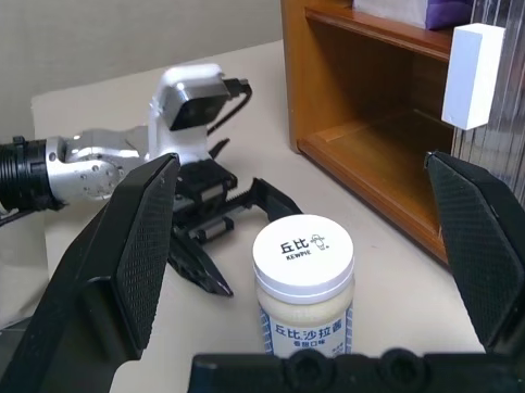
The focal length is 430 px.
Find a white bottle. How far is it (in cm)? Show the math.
Position in the image: (301, 252)
Edges: (257, 286), (353, 284)
Size in pixels = √((353 − 257)² + (286 − 284)²) = 96 px
Actual size ≈ 5.1 cm
Distance from the camera = focal length × actual size / size in pixels = 430 × 5.1 / 96 = 22.8 cm
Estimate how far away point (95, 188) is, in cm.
35.3
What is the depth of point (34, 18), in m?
0.93
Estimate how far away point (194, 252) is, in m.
0.29
